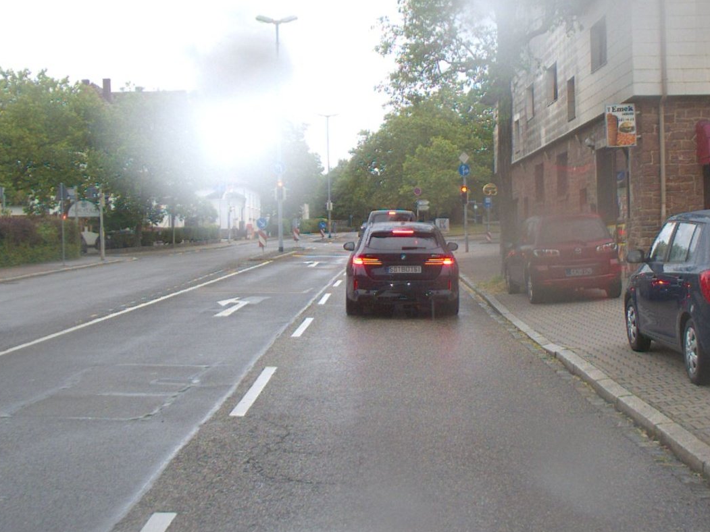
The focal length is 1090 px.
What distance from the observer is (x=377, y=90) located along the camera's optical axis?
26.3m

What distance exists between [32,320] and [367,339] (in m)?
6.47

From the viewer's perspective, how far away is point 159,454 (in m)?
7.14

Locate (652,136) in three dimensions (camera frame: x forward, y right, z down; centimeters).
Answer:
(2318, 641, -266)

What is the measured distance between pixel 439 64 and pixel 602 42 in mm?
4207

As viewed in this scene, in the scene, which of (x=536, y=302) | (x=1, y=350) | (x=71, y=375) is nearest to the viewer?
(x=71, y=375)

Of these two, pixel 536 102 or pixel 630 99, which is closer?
pixel 630 99

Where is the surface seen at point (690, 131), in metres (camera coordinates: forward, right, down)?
(23.15, 7.26, -2.75)

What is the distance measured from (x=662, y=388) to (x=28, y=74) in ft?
239

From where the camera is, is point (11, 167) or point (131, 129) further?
point (131, 129)

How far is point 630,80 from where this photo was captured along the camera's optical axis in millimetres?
23287

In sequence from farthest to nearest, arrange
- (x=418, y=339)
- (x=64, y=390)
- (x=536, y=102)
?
1. (x=536, y=102)
2. (x=418, y=339)
3. (x=64, y=390)

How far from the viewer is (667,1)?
22.9 metres

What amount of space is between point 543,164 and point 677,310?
26.8m

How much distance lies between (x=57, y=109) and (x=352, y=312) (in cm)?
6073

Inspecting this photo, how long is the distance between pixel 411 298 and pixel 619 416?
8915 mm

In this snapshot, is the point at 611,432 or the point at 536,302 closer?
the point at 611,432

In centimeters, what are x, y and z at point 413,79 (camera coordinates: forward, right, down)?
(2582, 140, -425)

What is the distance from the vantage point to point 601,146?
27235 millimetres

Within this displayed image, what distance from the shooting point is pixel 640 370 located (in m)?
10.4

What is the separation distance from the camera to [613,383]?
978cm

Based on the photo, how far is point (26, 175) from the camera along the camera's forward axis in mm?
78899

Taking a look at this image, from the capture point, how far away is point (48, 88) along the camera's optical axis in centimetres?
7534
